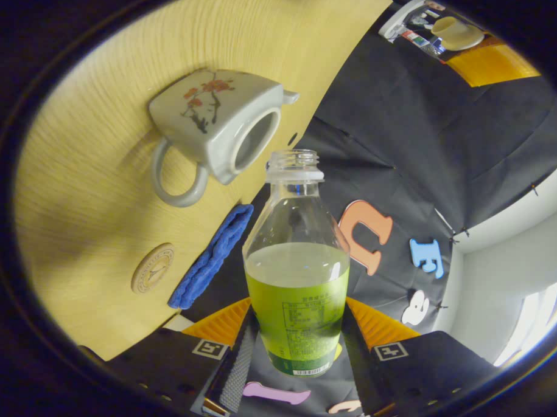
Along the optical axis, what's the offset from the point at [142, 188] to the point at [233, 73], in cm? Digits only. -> -5.3
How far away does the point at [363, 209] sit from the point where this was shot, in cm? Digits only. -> 88.3
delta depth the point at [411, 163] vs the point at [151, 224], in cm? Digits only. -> 78.6
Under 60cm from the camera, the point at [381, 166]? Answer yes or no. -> No
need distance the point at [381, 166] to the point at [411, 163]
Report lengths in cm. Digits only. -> 20.9
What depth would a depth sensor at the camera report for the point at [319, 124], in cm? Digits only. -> 101.0
